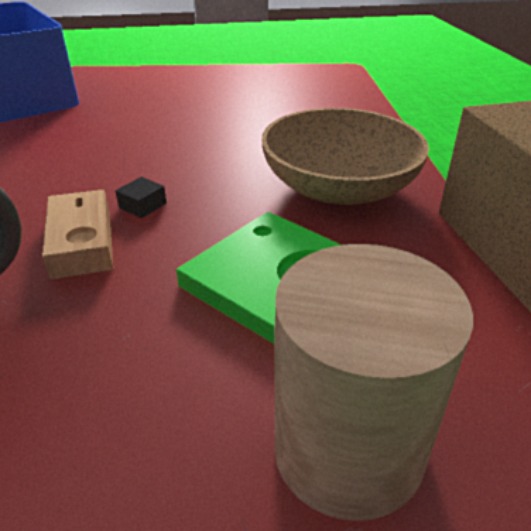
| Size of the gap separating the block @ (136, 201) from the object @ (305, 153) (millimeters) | 68 millimetres |
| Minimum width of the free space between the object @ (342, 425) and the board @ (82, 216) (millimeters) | 135 millimetres |
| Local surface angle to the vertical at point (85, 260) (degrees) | 0° |
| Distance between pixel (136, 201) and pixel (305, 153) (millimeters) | 129 millimetres |
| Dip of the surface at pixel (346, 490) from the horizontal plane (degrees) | 90° |
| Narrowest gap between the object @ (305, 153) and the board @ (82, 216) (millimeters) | 103 millimetres |
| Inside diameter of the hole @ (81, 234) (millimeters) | 17 millimetres |
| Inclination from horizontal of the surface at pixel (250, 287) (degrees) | 0° |
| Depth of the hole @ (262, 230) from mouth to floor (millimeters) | 4 millimetres |
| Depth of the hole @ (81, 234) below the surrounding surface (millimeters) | 4 millimetres |
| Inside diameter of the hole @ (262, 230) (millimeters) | 11 millimetres |
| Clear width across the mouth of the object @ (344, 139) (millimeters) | 104 millimetres |
